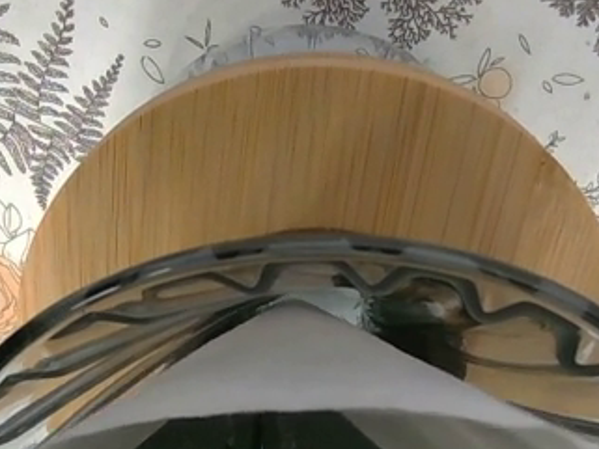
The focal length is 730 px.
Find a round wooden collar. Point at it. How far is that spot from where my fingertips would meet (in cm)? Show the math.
Where the fingertips would meet: pixel (257, 352), depth ≈ 14.9 cm
Round wooden collar: pixel (293, 142), depth ≈ 12.7 cm
Forward = object depth − fingertip depth = 12.7 − 14.9 = -2.2 cm
Right of the fingertips ≈ 0.6 cm
Down from the fingertips ≈ -3.9 cm
Distance = √(forward² + right² + down²) = √((-2.2)² + 0.6² + (-3.9)²) = 4.5 cm
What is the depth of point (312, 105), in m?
0.125
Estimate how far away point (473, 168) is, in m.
0.127
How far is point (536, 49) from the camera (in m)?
0.220
